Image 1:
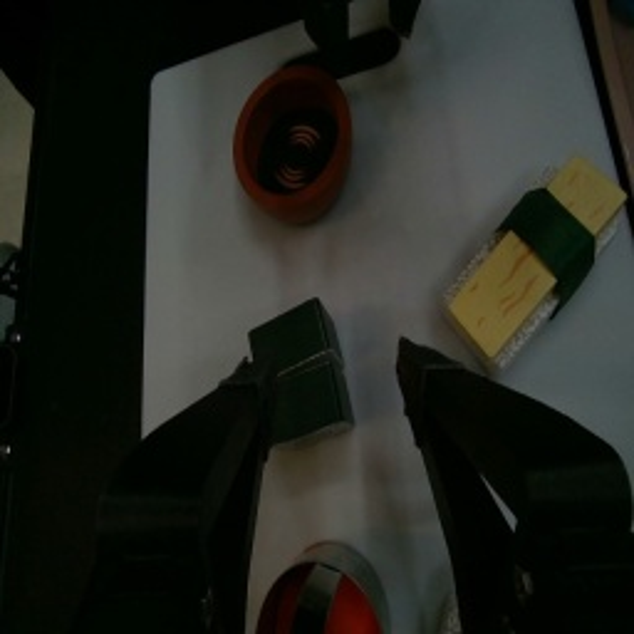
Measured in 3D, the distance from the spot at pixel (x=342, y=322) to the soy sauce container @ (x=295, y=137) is 8.5 centimeters.
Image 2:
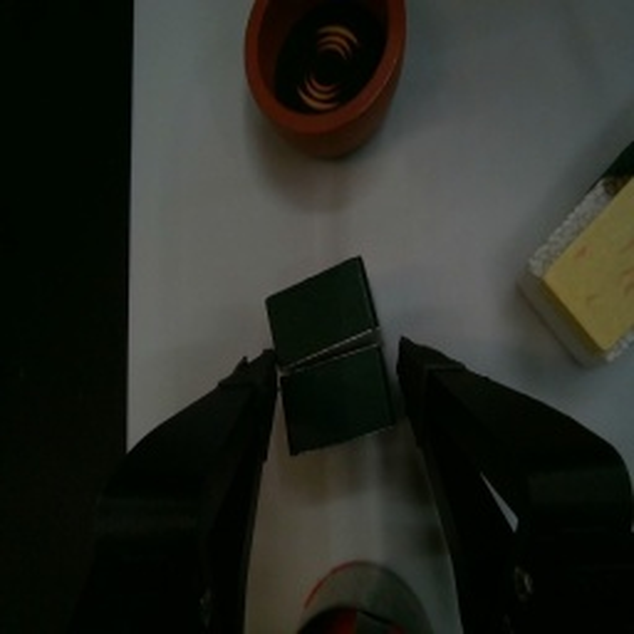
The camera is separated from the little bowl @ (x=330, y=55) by 16.6 centimeters.
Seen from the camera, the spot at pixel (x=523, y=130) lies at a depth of 16.7 centimeters.
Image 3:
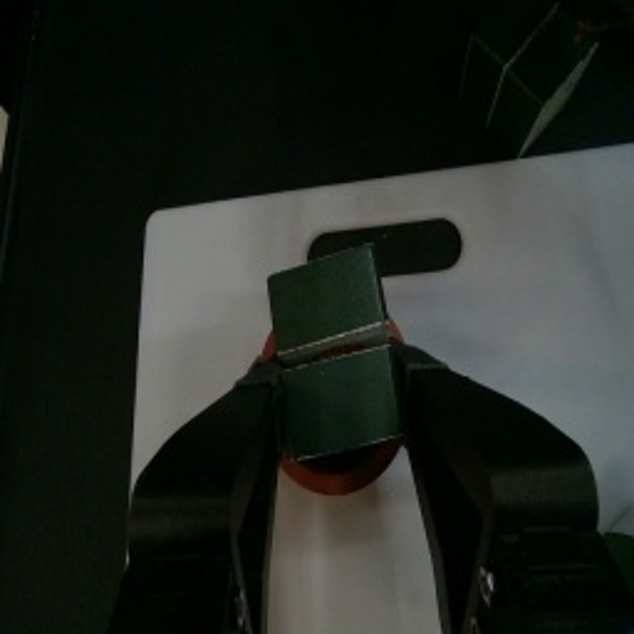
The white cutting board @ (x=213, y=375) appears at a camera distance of 20.6 centimeters.
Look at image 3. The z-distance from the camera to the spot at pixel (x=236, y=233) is 22.4 centimeters.
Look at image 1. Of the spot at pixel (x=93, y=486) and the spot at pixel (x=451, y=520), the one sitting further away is the spot at pixel (x=93, y=486).
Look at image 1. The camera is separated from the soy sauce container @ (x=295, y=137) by 22.5 centimeters.
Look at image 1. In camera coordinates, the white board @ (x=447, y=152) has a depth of 22.3 centimeters.
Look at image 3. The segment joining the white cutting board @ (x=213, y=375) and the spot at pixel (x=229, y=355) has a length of 1.1 centimeters.
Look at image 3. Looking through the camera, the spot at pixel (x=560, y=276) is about 19.5 centimeters away.
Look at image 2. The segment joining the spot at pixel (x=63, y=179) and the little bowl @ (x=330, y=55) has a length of 15.7 centimeters.
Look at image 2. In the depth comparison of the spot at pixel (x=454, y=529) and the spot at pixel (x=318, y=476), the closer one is the spot at pixel (x=454, y=529).
